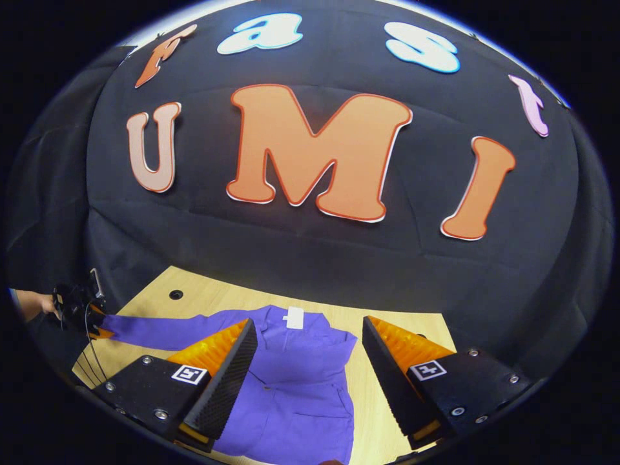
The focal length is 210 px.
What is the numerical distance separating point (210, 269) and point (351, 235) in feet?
1.606

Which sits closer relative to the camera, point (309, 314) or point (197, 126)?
point (197, 126)

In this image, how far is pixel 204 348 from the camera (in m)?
0.092

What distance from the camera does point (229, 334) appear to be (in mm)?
114

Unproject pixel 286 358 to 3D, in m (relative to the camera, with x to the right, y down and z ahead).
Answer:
(-0.059, 0.369, 0.445)

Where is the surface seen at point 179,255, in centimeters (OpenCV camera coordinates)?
(-45.3, 8.8, 62.0)

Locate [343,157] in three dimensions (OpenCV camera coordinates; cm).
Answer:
(6.6, -16.9, 38.5)

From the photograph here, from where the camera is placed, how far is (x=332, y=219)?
0.473 m

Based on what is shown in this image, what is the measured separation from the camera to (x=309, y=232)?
501mm

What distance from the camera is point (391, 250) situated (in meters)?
0.505

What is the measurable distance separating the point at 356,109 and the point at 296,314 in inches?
25.31

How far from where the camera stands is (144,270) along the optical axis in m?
0.619

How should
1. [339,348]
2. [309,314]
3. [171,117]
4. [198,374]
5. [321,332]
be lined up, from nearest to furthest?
[198,374] < [171,117] < [339,348] < [321,332] < [309,314]

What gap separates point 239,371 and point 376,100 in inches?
18.80

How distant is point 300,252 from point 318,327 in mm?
270

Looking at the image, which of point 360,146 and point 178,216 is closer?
point 360,146

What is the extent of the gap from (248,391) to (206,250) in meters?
0.473

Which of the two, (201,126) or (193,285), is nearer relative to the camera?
(201,126)

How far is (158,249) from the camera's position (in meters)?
0.626

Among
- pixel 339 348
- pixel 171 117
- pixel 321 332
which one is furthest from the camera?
pixel 321 332

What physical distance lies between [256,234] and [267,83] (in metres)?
0.416

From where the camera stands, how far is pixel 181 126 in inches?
14.53

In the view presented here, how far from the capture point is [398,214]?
446mm
